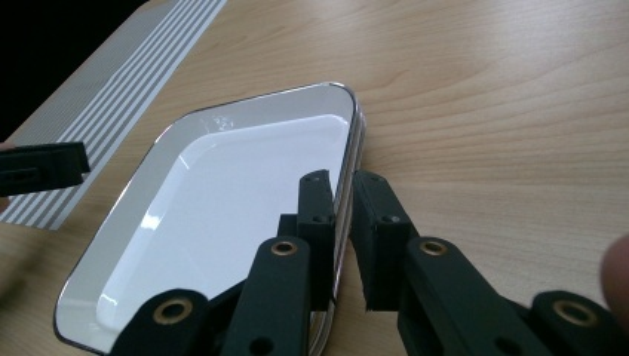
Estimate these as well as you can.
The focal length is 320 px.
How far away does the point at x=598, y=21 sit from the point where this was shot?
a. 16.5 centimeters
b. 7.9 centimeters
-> a
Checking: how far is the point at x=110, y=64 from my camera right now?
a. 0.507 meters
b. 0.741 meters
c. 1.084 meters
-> a
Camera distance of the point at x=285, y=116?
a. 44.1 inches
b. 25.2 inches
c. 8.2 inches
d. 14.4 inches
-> c
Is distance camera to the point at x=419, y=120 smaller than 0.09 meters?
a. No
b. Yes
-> a
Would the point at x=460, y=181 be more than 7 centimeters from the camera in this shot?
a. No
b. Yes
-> b
